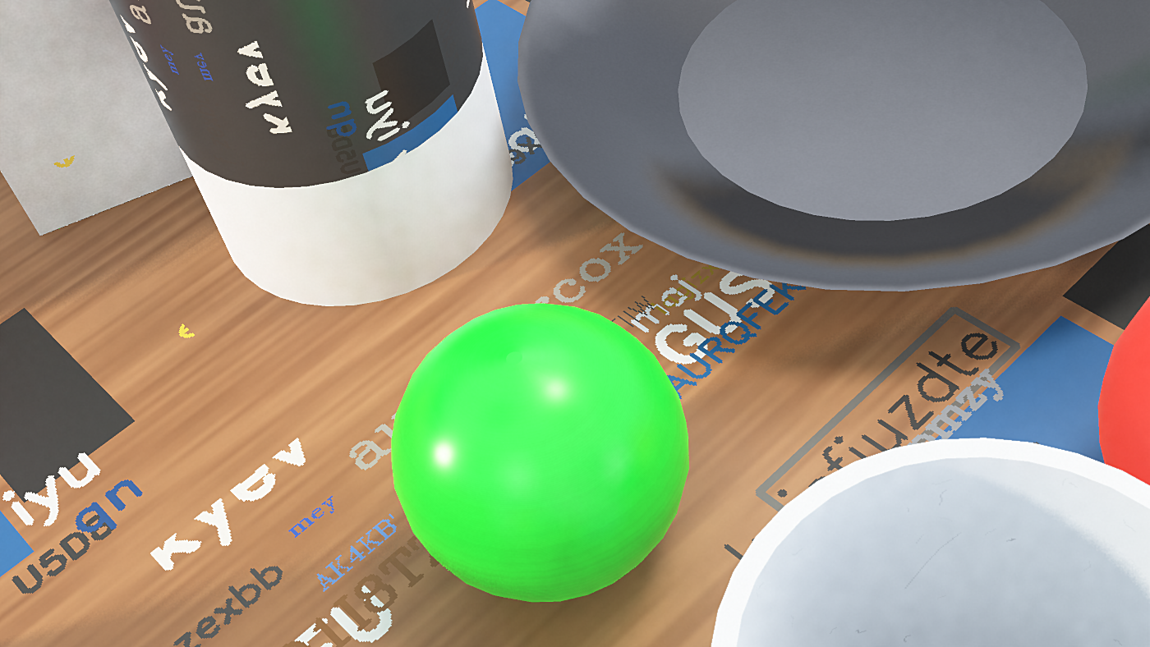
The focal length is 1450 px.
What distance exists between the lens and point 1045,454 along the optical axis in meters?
0.188

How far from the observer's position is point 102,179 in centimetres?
37.8

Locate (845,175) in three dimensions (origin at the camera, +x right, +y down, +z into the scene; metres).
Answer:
(0.065, -0.036, 0.348)

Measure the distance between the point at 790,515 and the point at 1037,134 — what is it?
194 millimetres

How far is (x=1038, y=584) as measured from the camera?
7.97 inches

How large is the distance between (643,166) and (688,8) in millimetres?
68

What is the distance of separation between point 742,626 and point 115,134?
25.0cm

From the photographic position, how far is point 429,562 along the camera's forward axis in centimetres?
29.9

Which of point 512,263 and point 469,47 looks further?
point 512,263

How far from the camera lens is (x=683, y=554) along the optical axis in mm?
292

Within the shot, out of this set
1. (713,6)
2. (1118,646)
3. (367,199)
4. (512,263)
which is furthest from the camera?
(713,6)

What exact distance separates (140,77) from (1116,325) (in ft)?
0.782

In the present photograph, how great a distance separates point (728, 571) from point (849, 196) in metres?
0.103

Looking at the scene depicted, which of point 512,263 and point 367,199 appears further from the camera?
point 512,263

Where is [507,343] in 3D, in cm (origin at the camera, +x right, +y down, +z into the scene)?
(-1.2, 0.4, 26.0)

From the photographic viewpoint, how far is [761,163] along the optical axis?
355mm

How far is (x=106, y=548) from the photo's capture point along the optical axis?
31.4 centimetres

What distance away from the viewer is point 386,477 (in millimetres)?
315

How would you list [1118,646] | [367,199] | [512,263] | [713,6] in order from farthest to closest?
1. [713,6]
2. [512,263]
3. [367,199]
4. [1118,646]

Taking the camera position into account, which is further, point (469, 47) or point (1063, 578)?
point (469, 47)

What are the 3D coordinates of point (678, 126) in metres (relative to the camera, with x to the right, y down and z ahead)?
(0.026, -0.050, 0.367)

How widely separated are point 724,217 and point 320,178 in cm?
9.2

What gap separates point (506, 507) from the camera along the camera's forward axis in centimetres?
25.1
